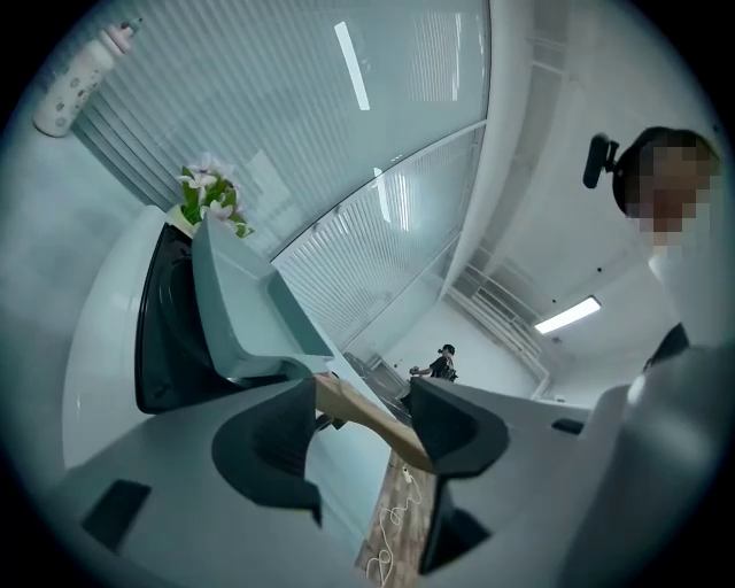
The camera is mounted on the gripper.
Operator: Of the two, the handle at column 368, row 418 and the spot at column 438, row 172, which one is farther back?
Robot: spot at column 438, row 172
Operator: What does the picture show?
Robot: A fisheye view of a gripper holding a light brown wooden piece by a pale container on a white surface, with flowers, a bottle, a glass partition and people in the room.
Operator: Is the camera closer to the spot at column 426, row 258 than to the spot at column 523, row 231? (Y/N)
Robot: Y
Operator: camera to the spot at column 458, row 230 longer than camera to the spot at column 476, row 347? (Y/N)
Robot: N
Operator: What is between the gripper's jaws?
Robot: a light brown wooden piece
